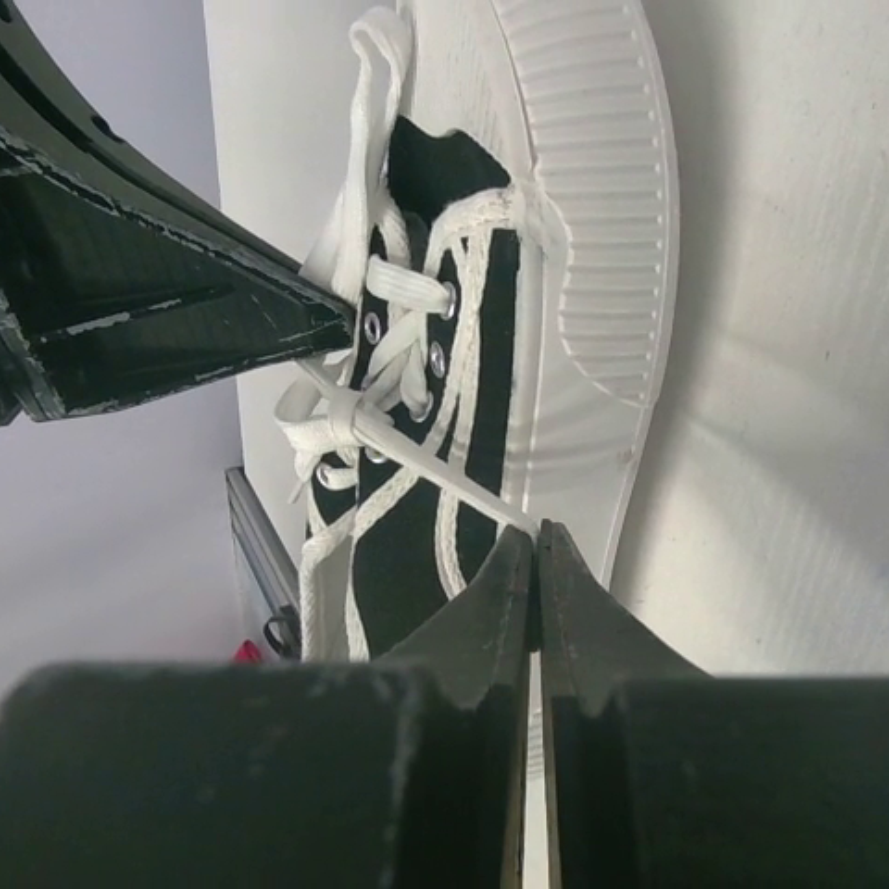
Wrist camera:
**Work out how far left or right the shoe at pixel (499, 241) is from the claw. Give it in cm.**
left 0.8 cm

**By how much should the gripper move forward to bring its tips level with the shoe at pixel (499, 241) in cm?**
4.2 cm

